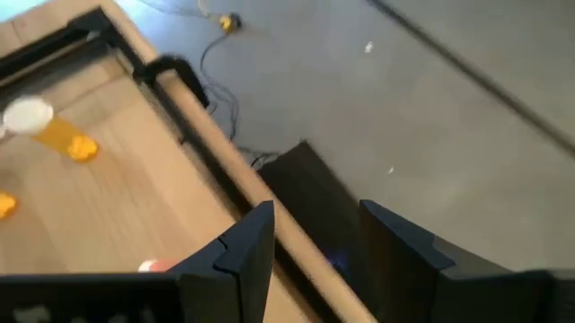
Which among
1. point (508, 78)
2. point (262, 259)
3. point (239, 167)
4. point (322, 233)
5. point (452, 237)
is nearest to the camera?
point (262, 259)

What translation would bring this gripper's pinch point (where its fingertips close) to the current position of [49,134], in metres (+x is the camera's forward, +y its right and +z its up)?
(0.093, -0.182, 0.038)

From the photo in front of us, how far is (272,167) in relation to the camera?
77.0 cm

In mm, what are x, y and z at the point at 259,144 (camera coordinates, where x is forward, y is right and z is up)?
(1355, -159, 79)

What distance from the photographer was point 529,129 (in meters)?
1.361

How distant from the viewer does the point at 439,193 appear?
1.251 meters

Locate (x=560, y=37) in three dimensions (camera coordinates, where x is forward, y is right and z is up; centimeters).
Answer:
(156.5, 144.6, 67.7)

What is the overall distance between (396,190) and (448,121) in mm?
450

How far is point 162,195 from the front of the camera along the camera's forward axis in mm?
228

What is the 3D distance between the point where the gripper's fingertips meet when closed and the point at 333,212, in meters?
0.627

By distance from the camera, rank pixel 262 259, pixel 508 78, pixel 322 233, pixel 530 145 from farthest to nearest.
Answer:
pixel 508 78 > pixel 530 145 > pixel 322 233 > pixel 262 259

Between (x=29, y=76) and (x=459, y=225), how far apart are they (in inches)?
54.73

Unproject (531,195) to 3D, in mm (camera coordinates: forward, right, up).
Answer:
(1245, 1029, -145)

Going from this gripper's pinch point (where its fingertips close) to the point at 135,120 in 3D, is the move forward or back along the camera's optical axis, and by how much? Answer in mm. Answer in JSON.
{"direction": "forward", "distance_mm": 144}

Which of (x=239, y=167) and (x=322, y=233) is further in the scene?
(x=322, y=233)

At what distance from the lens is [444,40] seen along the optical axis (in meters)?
1.562

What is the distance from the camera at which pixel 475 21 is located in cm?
161.6

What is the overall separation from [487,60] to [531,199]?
74.7cm

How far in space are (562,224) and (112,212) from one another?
1.609 metres

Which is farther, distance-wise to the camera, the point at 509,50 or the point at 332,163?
the point at 509,50

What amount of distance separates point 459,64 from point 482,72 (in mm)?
121

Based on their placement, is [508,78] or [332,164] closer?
[332,164]

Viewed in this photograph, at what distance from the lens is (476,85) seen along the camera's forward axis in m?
1.455

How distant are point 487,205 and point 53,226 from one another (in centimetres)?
143.5

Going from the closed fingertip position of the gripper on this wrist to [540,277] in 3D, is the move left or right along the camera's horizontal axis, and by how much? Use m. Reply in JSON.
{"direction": "right", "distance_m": 0.021}

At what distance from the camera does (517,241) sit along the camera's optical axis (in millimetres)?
1174

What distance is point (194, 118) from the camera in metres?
0.425
